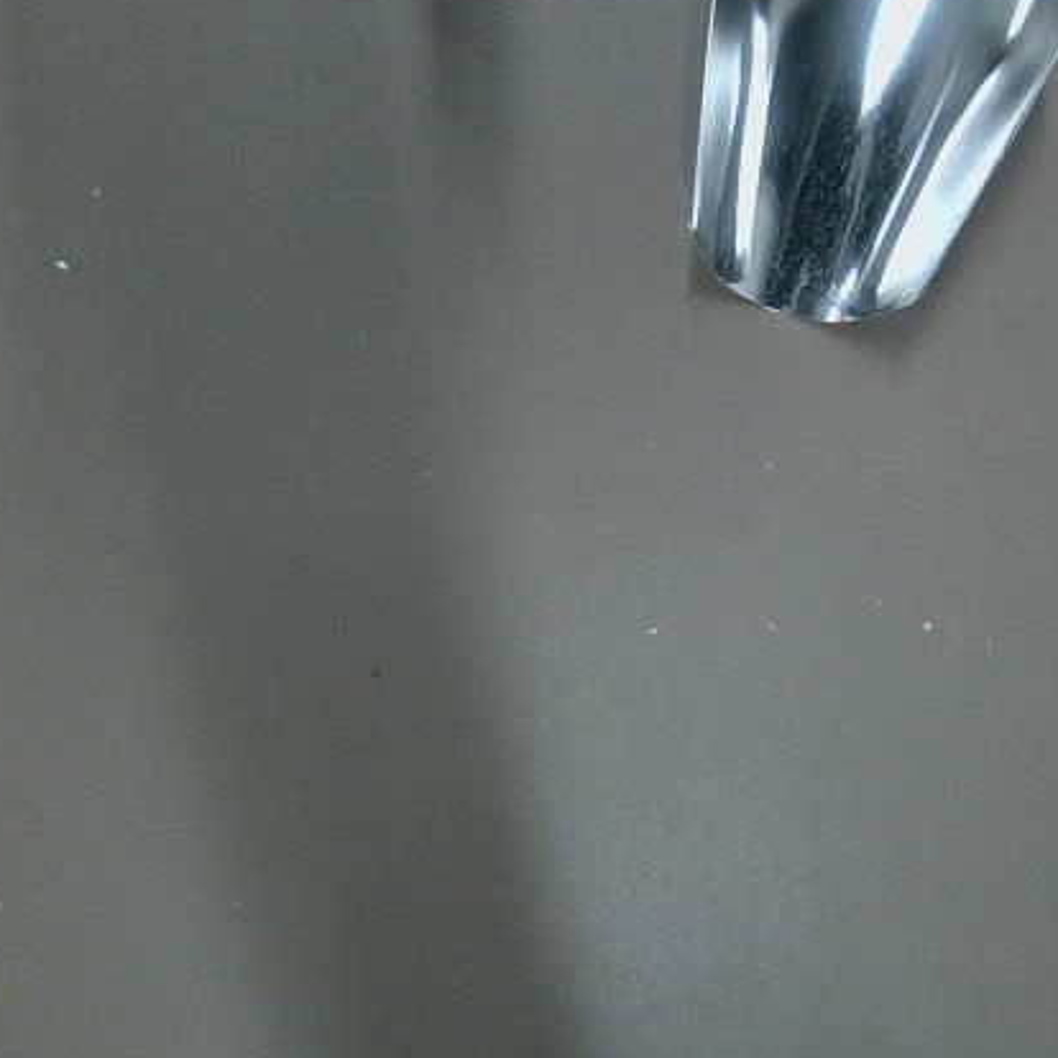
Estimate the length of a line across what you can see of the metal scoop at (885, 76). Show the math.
Real span ≈ 9.4 cm
Edge pixels: (704, 63), (1043, 89)
Span in the image = √((1043 − 704)² + (89 − 63)²) = 340 px
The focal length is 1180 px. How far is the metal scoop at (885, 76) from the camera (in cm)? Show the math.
Distance from the camera = focal length × real span ÷ span in the image = 1180 × 9.4 ÷ 340 = 32.6 cm
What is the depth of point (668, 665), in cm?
35.7
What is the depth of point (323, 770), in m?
0.353
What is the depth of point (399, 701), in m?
0.353
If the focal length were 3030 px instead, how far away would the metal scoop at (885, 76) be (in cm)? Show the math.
Distance from the camera = focal length × real span ÷ span in the image = 3030 × 9.4 ÷ 340 = 83.8 cm
